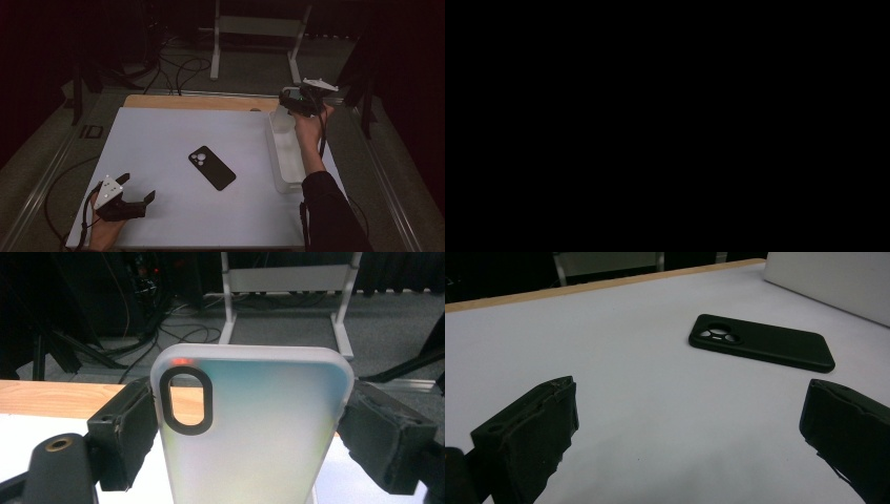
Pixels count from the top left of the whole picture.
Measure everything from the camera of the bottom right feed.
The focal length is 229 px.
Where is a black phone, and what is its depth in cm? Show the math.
Pixel: (762, 342)
Edge pixels: (692, 328), (831, 355)
Span in the image = sqrt((831 - 692)^2 + (355 - 328)^2) = 142 px
Actual span ≈ 16.3 cm
Depth = focal length * actual span / span in the image = 229 * 16.3 / 142 = 26.3 cm
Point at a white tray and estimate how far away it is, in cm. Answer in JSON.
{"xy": [832, 278], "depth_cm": 36.6}
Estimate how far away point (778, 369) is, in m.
0.250
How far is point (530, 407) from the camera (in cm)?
6.7
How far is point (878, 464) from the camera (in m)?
0.063
